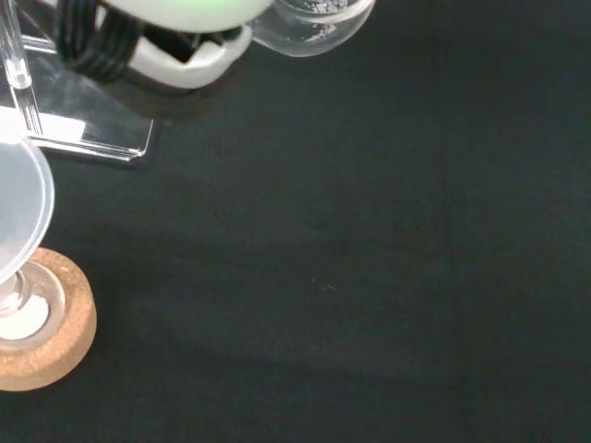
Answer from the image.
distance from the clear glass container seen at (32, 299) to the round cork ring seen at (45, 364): 3.6 centimeters
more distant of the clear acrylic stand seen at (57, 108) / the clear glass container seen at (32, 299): the clear acrylic stand
